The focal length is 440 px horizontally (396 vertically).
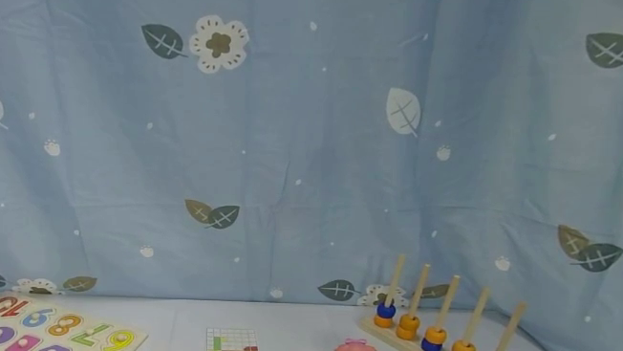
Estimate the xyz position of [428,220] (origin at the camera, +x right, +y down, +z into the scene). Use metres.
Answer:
(0.196, 0.089, 0.830)

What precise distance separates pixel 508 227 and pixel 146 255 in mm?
593

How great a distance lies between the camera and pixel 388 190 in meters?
0.762

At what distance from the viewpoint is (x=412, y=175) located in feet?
2.525

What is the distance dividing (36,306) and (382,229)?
604 mm

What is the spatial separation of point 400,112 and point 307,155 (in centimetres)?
14.7

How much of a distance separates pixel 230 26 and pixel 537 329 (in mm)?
707

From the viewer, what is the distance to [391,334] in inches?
28.90

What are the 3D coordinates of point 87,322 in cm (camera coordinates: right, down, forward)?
(-35.5, 25.9, 62.8)

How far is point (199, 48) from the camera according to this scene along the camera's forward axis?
62.9 centimetres

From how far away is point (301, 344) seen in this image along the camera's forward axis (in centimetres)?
67.8

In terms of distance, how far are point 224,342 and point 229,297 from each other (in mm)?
128

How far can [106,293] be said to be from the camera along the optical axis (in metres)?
0.719

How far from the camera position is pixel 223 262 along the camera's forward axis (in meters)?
0.741

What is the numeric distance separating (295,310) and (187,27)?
21.01 inches

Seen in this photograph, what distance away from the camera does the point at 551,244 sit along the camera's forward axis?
0.751 metres

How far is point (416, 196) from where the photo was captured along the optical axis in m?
0.778

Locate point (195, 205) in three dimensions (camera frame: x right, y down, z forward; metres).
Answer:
(-0.184, 0.051, 0.695)
